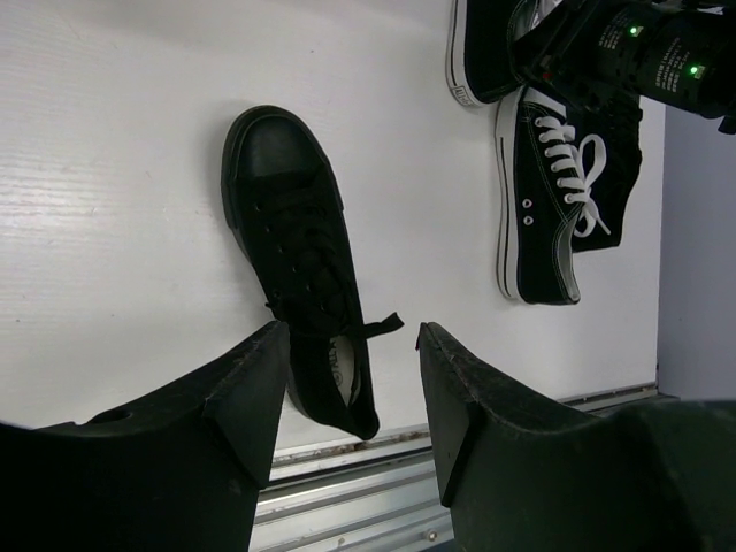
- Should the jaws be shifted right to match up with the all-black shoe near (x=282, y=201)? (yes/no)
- no
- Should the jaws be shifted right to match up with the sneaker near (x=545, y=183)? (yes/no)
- yes
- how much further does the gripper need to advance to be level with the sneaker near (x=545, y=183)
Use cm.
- 27.5 centimeters from the fingertips.
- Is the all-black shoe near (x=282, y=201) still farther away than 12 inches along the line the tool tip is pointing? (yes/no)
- no
